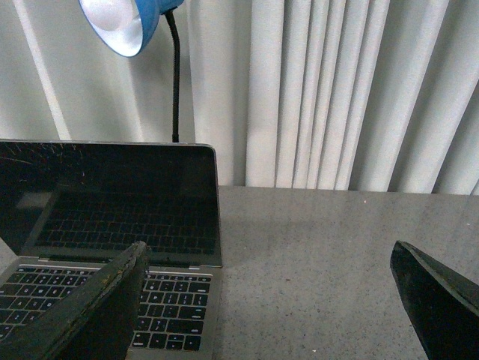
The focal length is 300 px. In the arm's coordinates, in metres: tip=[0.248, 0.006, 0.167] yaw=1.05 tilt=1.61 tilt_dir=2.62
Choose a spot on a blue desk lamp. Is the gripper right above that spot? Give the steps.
Blue desk lamp: pixel (123, 22)
Going straight down, the gripper lands: below the picture
Gap right in the picture: about -0.148 m
Gap up in the picture: about 0.327 m
Picture right, in the arm's axes = (cos(yaw), sin(yaw)) = (cos(1.05), sin(1.05)) = (0.498, 0.867)
Picture up, in the arm's axes = (-sin(yaw), cos(yaw)) = (-0.867, 0.498)
Move = gap right * picture right + gap up * picture up = -0.148 * (0.498, 0.867) + 0.327 * (-0.867, 0.498) = (-0.357, 0.035) m
Target = tip + move = (0.248, 0.006) + (-0.357, 0.035) = (-0.109, 0.041) m
Length of the move = sqrt((-0.357)^2 + 0.035^2) = 0.359 m
Lined up (within 0.02 m)? 0.359 >= 0.02, so no
